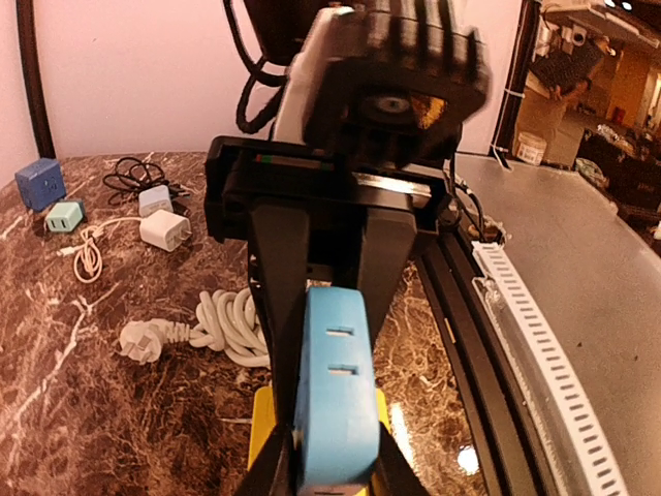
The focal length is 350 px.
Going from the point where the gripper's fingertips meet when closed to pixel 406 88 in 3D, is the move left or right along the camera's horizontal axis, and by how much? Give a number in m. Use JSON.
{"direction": "right", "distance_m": 0.016}

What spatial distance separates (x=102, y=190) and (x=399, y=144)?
52.2 cm

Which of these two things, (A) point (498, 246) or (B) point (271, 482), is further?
(A) point (498, 246)

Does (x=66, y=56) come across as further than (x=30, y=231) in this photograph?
Yes

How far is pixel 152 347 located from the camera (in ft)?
0.718

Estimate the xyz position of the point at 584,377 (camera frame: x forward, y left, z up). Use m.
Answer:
(0.254, -0.245, -0.120)

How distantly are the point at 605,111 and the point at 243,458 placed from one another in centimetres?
619.8

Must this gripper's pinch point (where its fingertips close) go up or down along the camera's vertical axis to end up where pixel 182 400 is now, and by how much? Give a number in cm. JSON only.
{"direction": "down", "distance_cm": 5.6}

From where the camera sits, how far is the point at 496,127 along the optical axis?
665mm

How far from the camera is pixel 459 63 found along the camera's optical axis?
63 millimetres

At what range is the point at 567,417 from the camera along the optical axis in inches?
8.74

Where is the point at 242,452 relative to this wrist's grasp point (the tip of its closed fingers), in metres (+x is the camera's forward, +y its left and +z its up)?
(0.112, 0.055, -0.080)

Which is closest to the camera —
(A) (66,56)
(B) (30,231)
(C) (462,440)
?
(C) (462,440)

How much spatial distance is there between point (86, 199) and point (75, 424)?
1.208ft

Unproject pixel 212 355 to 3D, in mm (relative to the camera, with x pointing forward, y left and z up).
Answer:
(265, 87, -85)

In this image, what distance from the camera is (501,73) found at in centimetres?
59.3

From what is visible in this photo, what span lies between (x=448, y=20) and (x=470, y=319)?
0.302 meters

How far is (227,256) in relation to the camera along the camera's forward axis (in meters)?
0.368

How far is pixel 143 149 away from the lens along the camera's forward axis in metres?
0.672

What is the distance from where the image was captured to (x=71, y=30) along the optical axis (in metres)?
0.499

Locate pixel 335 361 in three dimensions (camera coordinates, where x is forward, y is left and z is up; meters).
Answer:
(0.087, -0.003, -0.028)

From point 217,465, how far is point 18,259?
1.180 feet

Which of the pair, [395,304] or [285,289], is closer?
[285,289]

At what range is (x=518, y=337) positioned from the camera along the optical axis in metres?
0.295

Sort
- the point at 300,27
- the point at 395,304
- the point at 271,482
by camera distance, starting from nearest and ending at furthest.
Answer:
the point at 271,482 < the point at 300,27 < the point at 395,304

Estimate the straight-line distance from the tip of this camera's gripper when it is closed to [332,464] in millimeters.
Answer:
24
